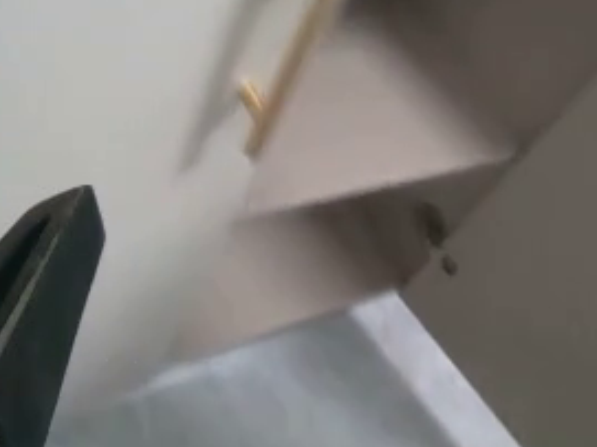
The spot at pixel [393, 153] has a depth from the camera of 69.6 cm.
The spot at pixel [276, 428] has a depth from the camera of 91.4 cm.
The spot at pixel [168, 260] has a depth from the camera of 54.3 cm.
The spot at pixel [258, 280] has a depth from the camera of 88.8 cm.
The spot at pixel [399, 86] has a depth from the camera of 76.1 cm.
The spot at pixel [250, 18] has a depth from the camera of 34.9 cm.
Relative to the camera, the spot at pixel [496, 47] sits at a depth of 77.9 cm.
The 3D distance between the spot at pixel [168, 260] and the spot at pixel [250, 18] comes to 24.4 cm.
